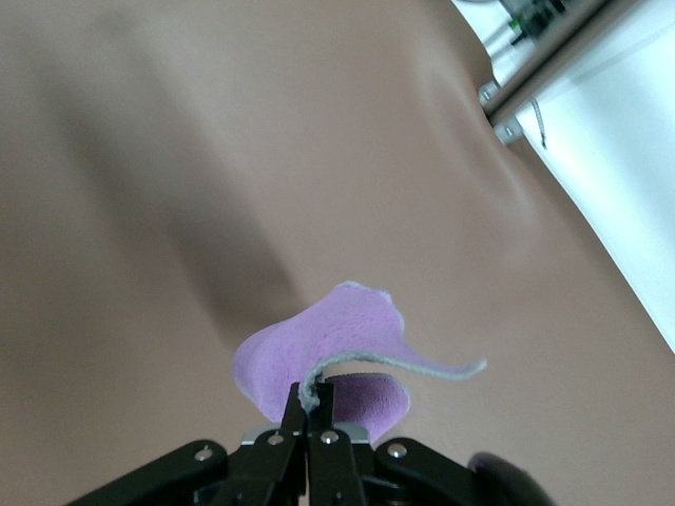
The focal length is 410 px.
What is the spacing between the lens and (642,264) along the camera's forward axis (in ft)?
1.79

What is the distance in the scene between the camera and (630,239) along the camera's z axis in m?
0.55

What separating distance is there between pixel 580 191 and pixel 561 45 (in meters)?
0.22

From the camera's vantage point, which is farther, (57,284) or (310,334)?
(57,284)

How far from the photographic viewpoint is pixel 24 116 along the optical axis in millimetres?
498

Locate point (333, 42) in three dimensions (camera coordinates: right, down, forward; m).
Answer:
(-0.008, -0.287, 0.549)

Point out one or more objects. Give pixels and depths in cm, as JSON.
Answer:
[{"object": "towel", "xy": [317, 343], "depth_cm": 17.0}]

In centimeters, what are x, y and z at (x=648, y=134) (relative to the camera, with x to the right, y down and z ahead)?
(43.5, -17.0, 57.0)

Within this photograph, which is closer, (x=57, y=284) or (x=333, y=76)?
(x=57, y=284)

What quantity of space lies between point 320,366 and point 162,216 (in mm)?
417

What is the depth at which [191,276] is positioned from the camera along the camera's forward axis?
49.1 centimetres

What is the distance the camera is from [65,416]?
45.8 cm

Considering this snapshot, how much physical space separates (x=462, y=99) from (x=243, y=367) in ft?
1.59

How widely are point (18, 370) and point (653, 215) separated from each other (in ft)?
2.70

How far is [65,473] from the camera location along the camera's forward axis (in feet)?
1.48

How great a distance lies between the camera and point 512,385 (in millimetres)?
512

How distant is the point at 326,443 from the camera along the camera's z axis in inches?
4.51

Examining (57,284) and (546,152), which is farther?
(546,152)
